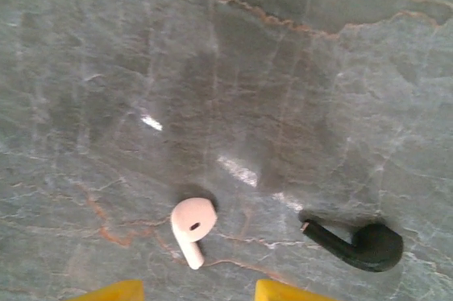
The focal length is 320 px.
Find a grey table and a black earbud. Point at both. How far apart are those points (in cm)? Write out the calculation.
Grey table: at (58, 105), depth ≈ 10.8 cm
Black earbud: at (360, 246), depth ≈ 10.7 cm
Offset in the image plane ≈ 11.4 cm
Depth offset = 10.8 − 10.7 = 0.1 cm
Straight-line distance = √(offset in the image plane² + depth offset²) = √(11.4² + 0.1²) = 11.4 cm
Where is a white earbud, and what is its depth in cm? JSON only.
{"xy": [193, 226], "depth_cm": 11.1}
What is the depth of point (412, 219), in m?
0.11
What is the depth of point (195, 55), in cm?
9.2
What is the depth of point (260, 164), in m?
0.11
